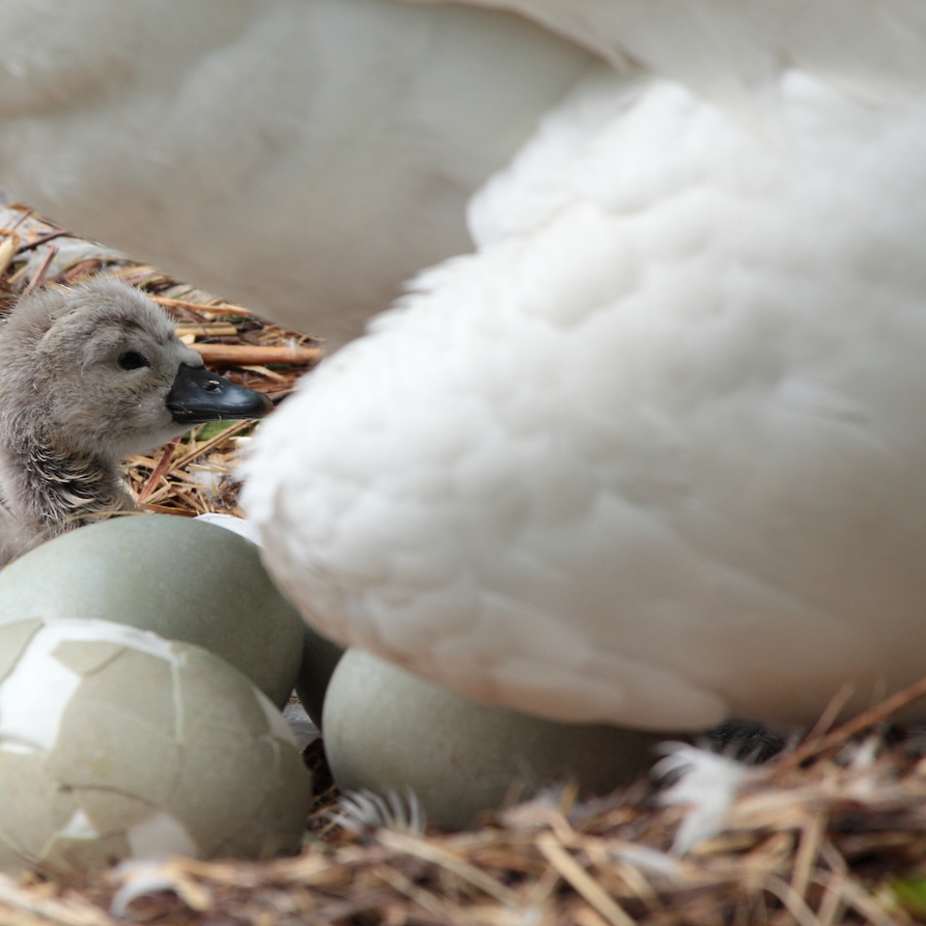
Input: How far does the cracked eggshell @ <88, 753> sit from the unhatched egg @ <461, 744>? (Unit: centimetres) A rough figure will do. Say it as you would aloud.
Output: Nine centimetres
